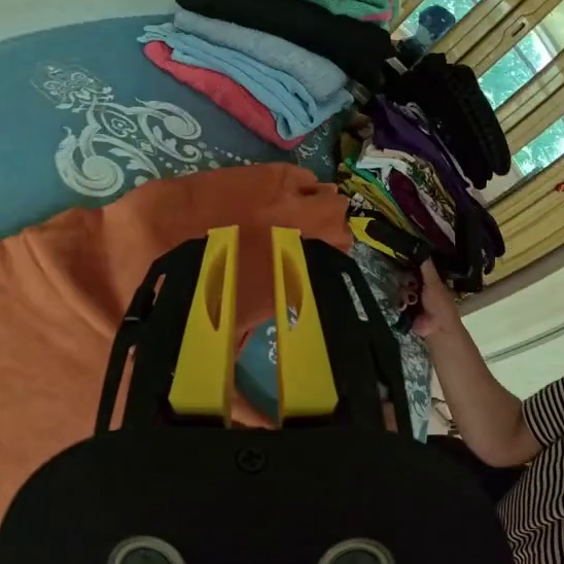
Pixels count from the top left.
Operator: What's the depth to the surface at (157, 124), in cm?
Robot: 50.3 cm.
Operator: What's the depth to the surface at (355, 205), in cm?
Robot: 74.5 cm.
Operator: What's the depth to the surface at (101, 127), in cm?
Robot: 41.7 cm.
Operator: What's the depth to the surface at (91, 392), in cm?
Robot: 28.7 cm.
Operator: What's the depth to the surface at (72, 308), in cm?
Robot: 30.0 cm.
